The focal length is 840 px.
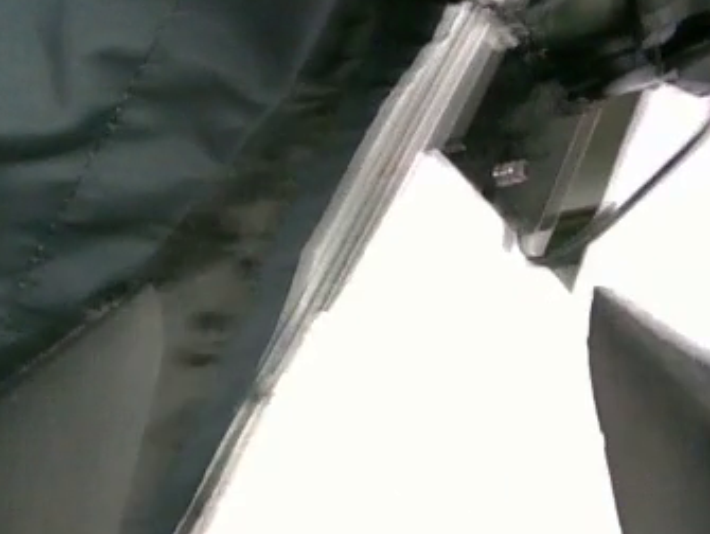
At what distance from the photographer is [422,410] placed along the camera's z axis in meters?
0.356

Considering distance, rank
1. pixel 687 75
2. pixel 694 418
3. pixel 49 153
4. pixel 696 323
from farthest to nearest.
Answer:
pixel 696 323 → pixel 687 75 → pixel 49 153 → pixel 694 418

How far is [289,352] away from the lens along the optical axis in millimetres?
321

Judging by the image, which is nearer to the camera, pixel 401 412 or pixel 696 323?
pixel 401 412

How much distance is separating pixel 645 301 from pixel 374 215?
0.192 m

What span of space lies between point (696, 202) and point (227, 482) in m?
0.342

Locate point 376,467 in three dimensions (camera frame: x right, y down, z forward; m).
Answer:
(0.009, 0.080, 0.339)

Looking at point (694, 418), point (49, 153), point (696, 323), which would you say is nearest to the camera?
point (694, 418)

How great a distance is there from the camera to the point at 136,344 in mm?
135

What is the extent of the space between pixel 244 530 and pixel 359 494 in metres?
0.050

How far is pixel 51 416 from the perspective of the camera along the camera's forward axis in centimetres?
10.4

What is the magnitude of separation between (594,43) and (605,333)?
0.289m

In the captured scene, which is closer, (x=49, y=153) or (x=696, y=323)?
(x=49, y=153)

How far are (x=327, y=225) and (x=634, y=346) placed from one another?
0.234 m

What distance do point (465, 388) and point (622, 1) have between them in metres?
0.187

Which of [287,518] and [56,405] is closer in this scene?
[56,405]

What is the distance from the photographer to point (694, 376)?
97 mm

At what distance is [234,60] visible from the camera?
27.4 cm

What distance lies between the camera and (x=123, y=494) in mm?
132

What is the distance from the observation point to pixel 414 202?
36.3cm

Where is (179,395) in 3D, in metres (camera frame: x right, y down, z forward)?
(-0.059, 0.043, 0.289)

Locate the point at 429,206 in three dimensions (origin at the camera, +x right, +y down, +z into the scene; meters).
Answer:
(0.033, -0.027, 0.368)

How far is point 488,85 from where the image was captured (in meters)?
0.395
